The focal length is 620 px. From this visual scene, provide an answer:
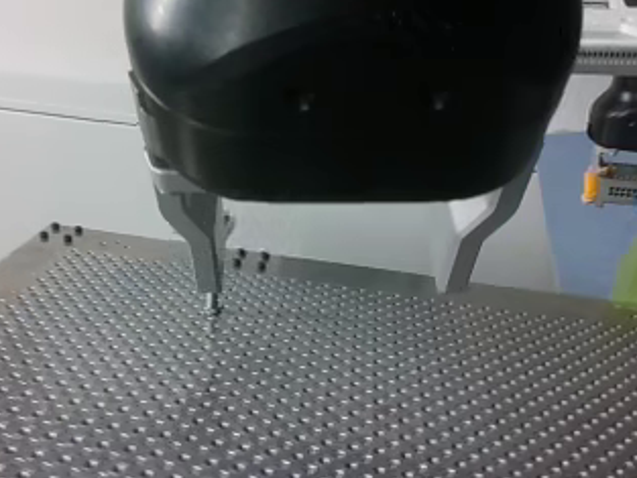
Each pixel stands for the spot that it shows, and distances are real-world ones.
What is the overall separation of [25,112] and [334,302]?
2.801ft

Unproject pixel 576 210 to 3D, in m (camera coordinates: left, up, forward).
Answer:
(-0.422, 0.046, 1.047)

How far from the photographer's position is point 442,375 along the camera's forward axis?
22.38 inches

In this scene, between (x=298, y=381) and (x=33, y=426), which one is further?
(x=298, y=381)

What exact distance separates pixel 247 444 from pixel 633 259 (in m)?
0.539

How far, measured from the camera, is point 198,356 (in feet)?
1.809

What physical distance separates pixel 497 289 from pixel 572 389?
0.193 metres

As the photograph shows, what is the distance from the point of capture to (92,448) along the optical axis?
0.432 meters

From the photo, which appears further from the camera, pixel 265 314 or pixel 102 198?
pixel 102 198

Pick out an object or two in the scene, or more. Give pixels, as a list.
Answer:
- connector (629, 188)

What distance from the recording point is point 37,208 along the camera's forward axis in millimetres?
1276

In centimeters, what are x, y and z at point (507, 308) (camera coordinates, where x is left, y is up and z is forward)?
(-21.1, -7.8, 70.6)

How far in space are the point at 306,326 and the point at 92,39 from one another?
3.506ft

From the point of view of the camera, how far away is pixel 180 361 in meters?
0.542

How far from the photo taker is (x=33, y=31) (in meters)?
1.398

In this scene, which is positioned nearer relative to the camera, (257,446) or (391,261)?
(257,446)

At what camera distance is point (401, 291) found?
713mm

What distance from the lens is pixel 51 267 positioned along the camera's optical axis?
675mm
